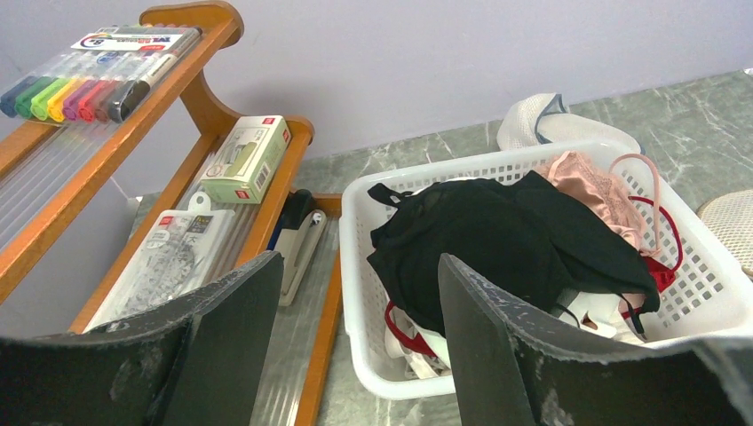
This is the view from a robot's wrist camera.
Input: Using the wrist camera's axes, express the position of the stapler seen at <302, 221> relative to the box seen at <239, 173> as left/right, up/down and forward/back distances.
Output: right by 4.0 centimeters / down by 5.0 centimeters / forward by 12.5 centimeters
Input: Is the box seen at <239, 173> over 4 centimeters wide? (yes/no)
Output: yes
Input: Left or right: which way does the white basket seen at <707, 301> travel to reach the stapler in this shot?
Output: left
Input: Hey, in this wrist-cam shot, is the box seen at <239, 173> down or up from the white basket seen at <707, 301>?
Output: up
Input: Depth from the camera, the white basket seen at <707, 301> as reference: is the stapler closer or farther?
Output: farther
